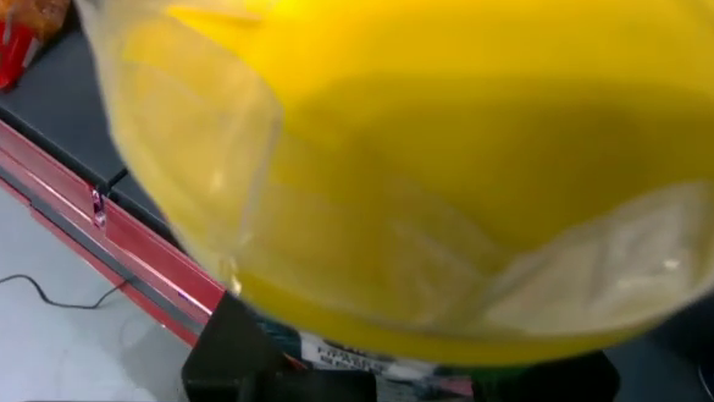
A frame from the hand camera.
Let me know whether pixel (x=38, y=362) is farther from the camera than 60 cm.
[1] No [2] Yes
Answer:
2
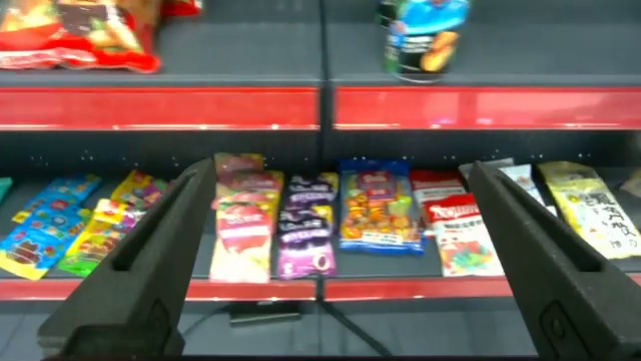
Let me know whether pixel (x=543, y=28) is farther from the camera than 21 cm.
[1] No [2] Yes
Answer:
2
